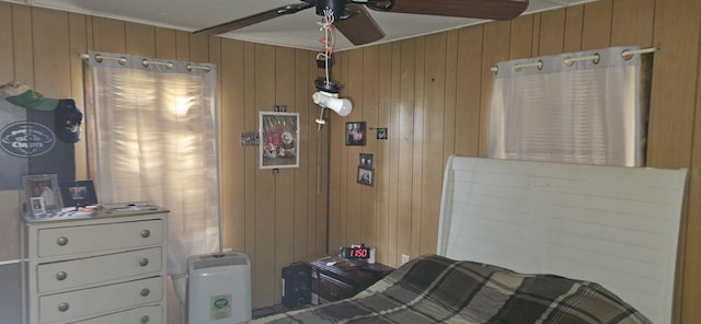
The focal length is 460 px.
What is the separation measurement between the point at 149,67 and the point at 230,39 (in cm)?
68

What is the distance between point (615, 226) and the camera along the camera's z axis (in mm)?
2152

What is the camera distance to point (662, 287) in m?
1.98

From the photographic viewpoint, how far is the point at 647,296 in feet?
6.61

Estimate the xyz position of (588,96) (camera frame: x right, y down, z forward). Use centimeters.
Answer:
(123, -34, 239)

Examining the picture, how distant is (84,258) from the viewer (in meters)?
2.63

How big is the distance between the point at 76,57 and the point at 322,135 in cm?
199

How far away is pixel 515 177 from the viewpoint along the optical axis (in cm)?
257

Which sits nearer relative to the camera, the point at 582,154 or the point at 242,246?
the point at 582,154

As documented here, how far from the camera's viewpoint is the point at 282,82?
3.90m

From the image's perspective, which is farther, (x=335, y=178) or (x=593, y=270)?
(x=335, y=178)

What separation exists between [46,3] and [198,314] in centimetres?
218

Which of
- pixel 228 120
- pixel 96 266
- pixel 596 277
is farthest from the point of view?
pixel 228 120

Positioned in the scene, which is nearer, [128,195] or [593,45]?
[593,45]

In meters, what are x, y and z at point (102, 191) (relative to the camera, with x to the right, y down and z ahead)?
(-1.61, 0.19, 3.00)

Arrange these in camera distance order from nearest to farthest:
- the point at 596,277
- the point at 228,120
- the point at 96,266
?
the point at 596,277, the point at 96,266, the point at 228,120

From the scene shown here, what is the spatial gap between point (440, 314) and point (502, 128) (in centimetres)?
125

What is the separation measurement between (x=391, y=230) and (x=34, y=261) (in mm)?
2318

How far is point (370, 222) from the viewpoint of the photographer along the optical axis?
3.81 metres

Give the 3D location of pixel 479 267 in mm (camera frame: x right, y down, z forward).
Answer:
(626, 514, 2242)

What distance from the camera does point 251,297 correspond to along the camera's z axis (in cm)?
371

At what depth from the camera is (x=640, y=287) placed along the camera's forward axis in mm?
2041

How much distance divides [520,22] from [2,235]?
3325 mm
